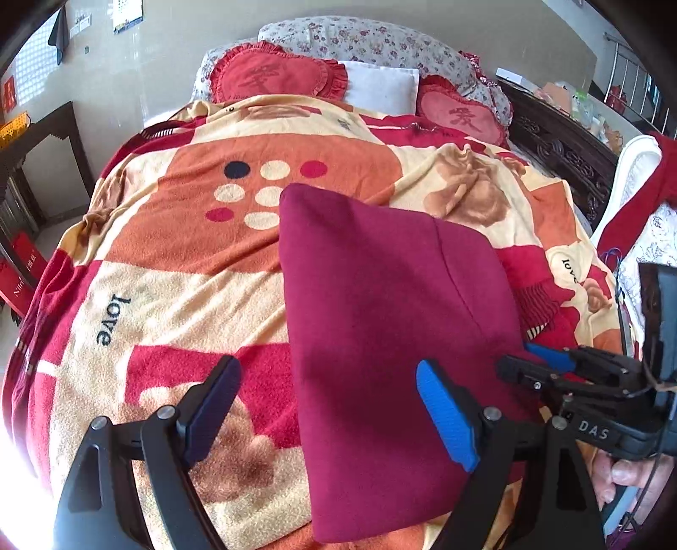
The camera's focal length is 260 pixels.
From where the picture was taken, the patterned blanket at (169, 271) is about 22 centimetres away.
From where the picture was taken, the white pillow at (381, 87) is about 63 centimetres away.
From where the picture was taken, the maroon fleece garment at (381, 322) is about 15 centimetres away.
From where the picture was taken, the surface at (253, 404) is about 17 centimetres away.
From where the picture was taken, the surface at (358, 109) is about 53 centimetres away.
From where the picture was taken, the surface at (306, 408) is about 13 centimetres away.
